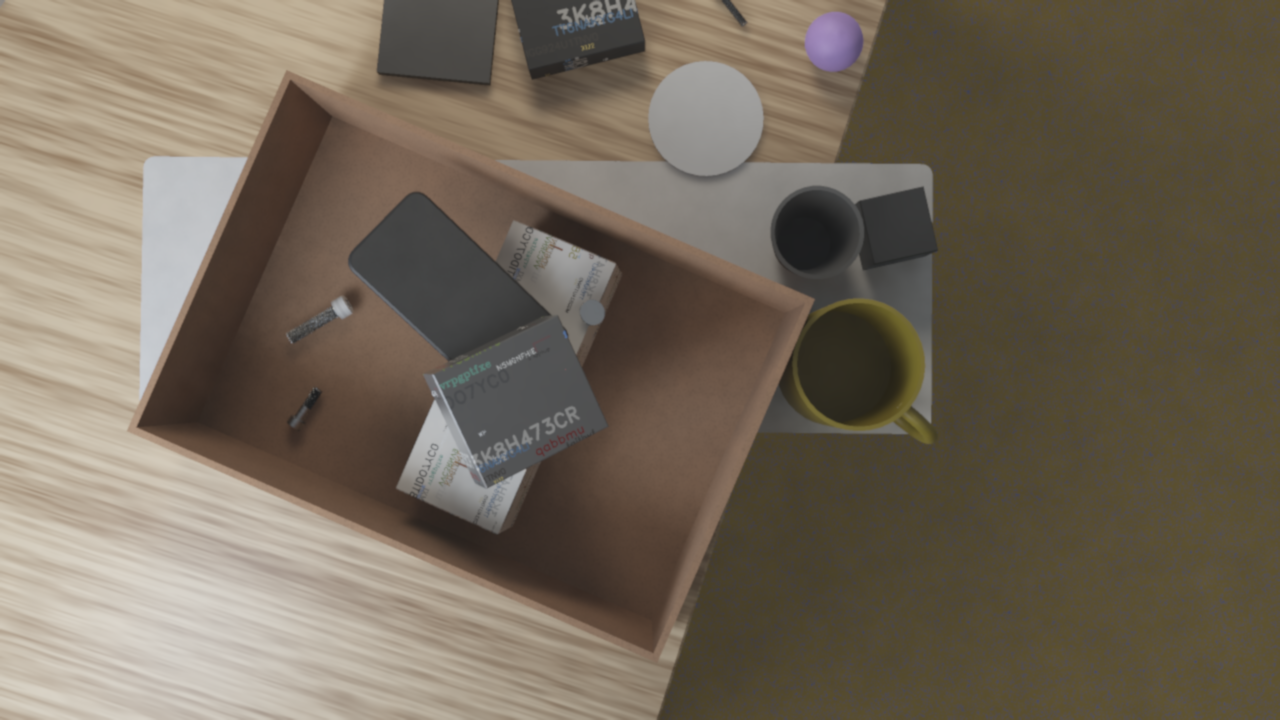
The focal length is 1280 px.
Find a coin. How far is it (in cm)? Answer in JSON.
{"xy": [592, 312], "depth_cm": 88.7}
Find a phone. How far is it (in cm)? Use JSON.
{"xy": [441, 279], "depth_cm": 86.3}
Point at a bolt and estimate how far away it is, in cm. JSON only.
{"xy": [322, 318], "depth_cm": 94.7}
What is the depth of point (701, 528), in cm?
88.0
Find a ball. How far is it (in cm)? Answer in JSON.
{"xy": [834, 41], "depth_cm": 92.4}
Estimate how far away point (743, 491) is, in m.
1.64
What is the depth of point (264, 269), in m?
0.96
